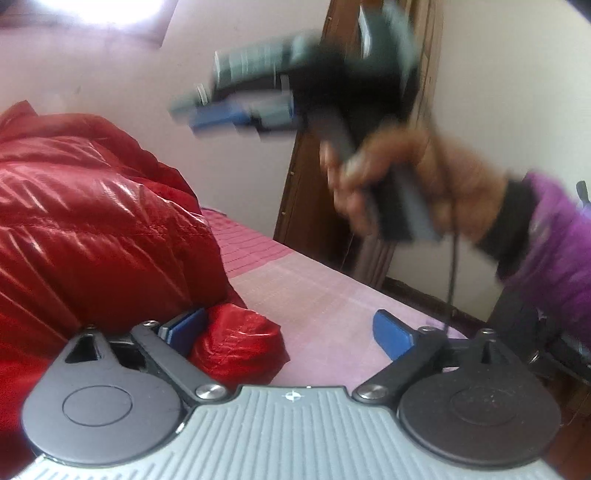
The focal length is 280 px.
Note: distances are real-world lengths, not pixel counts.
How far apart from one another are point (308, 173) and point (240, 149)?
26.0 cm

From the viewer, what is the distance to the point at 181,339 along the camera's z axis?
105 millimetres

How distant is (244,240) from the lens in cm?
49.7

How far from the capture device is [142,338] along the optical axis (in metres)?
0.082

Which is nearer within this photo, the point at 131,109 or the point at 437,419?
the point at 437,419

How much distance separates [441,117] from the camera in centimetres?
101.1

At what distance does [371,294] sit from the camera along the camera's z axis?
1.338 feet

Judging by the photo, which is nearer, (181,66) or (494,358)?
(494,358)

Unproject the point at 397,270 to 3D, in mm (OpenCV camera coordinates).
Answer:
(523, 109, 1323)

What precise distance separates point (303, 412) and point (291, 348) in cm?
21.6

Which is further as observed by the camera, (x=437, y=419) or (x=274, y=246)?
(x=274, y=246)

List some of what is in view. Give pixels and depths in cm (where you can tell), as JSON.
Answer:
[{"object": "wooden door", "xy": [314, 184], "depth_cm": 84.9}, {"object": "purple sleeve", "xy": [554, 240]}, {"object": "pink checked bed", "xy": [314, 295], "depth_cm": 37.0}, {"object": "shiny red puffy jacket", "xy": [92, 221]}]

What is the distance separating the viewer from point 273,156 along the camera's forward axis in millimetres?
692

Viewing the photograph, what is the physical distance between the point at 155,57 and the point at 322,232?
77.0 cm

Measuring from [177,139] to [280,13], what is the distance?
40.6 centimetres

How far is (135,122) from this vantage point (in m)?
0.410

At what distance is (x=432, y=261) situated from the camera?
1.198 m

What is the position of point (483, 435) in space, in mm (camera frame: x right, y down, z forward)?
(40, 39, 37)
